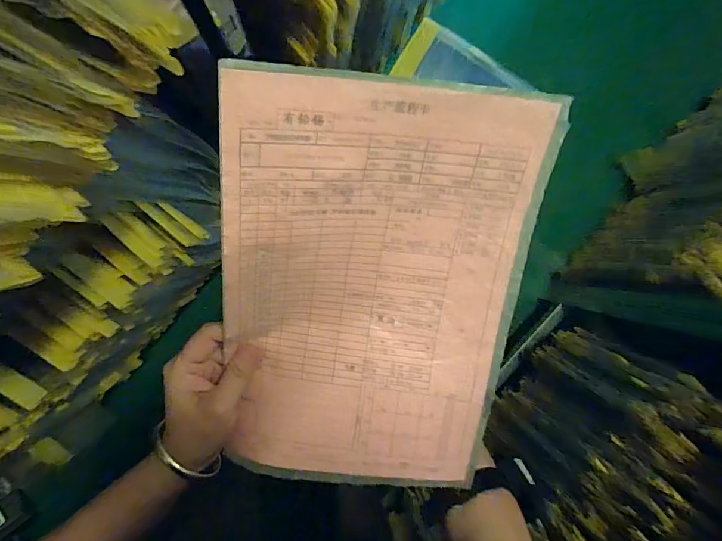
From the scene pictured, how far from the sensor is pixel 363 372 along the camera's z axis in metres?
0.32

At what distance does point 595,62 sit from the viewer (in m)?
1.38

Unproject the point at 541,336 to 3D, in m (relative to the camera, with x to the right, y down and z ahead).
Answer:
(0.438, 0.162, 1.038)

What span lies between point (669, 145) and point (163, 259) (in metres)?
1.20

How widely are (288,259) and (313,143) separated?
83mm

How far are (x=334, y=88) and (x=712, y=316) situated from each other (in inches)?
30.79

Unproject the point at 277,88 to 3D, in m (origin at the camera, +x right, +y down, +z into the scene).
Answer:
(-0.046, -0.099, 0.218)

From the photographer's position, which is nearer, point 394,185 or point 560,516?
point 394,185

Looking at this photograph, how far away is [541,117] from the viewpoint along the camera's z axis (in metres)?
0.27

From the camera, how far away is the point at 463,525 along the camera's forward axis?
1.314ft

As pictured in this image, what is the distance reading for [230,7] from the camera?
15.60 inches

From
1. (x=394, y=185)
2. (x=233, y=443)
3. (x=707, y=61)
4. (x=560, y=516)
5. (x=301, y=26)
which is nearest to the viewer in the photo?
(x=394, y=185)

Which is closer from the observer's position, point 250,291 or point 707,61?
point 250,291

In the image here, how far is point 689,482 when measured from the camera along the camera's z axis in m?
0.60

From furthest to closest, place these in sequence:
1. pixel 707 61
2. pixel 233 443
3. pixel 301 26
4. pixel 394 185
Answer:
pixel 707 61 > pixel 301 26 > pixel 233 443 > pixel 394 185

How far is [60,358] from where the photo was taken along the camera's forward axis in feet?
1.59

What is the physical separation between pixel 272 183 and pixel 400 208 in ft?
0.30

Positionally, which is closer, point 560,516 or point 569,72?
point 560,516

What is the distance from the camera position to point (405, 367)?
32.2cm

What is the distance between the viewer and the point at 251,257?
0.885 feet

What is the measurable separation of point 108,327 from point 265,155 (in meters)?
0.42

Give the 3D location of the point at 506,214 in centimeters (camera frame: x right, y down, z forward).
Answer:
(10.2, -4.0, 29.6)

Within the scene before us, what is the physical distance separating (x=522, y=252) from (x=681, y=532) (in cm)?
51.0
